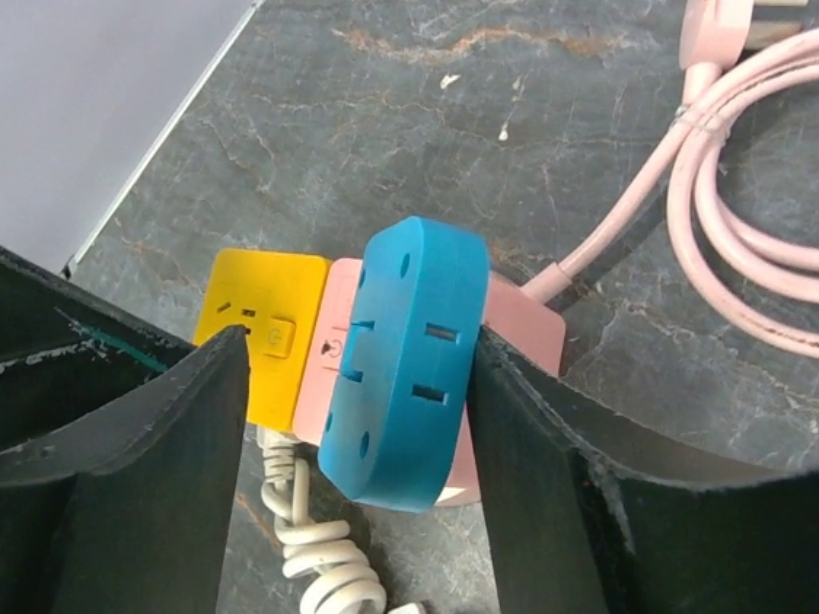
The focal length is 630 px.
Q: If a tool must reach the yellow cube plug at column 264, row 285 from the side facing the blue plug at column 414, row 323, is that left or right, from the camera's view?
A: Right
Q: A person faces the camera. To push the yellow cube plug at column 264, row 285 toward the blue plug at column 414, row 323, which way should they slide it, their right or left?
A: Left
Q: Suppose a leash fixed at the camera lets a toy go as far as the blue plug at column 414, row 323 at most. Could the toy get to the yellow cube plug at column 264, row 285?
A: No
